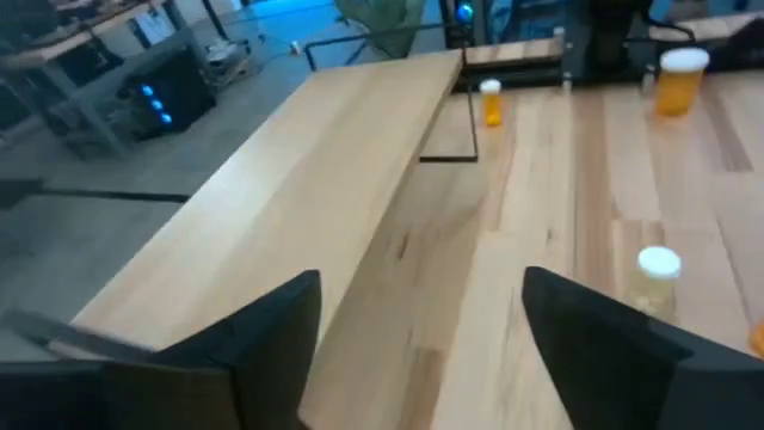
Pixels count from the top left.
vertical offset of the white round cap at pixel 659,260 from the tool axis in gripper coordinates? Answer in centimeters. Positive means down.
7.0
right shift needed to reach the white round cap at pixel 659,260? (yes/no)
Yes.
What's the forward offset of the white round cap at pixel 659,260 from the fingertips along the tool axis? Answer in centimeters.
15.9
